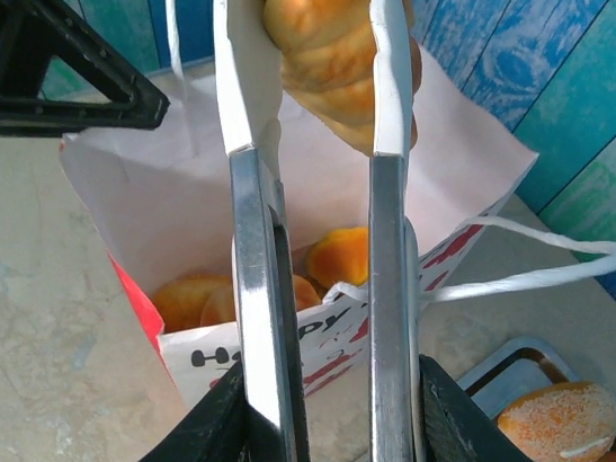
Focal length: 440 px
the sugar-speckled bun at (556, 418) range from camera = 36.3 cm
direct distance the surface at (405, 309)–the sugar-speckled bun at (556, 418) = 37.1 cm
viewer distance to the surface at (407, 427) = 7.6 cm
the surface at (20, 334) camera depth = 41.0 cm
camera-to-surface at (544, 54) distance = 47.9 cm
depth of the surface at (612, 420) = 36.6 cm
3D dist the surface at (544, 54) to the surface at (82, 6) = 55.1 cm
